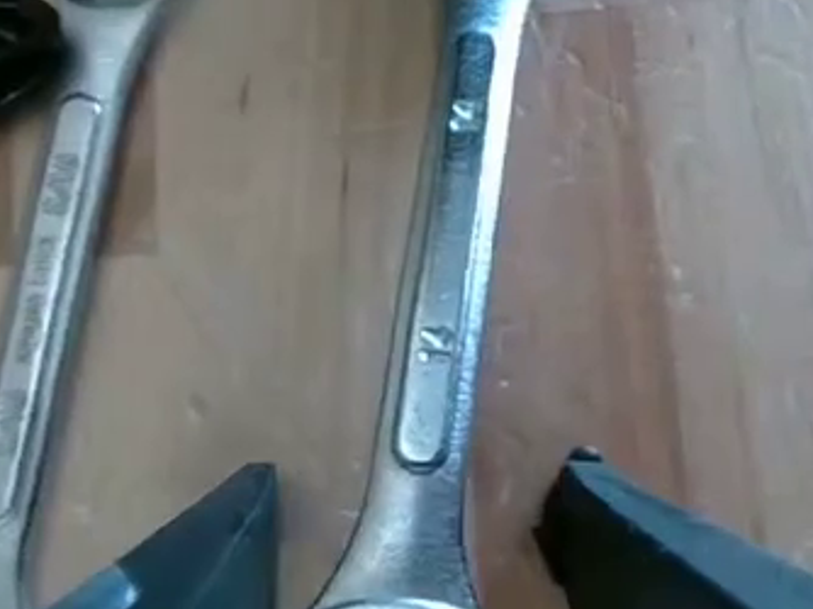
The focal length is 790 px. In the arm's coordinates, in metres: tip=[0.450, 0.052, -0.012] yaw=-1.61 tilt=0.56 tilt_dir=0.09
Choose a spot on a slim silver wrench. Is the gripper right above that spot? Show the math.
Slim silver wrench: pixel (110, 13)
Where the gripper would land: (428, 495)
Gap right in the image ≈ -0.047 m
Gap up in the image ≈ 0.070 m
Image right, in the arm's axes = (cos(yaw), sin(yaw)) = (cos(-1.61), sin(-1.61)) = (-0.039, -0.999)
Image up, in the arm's axes = (-sin(yaw), cos(yaw)) = (0.999, -0.039)
Move = gap right × image right + gap up × image up = -0.047 × (-0.039, -0.999) + 0.070 × (0.999, -0.039) = (0.072, 0.044) m
Goal = tip + move = (0.450, 0.052) + (0.072, 0.044) = (0.522, 0.096) m
Distance to move = √(0.072² + 0.044²) = 0.084 m
Lined up (within 0.02 m)? 0.084 ≥ 0.02, so no
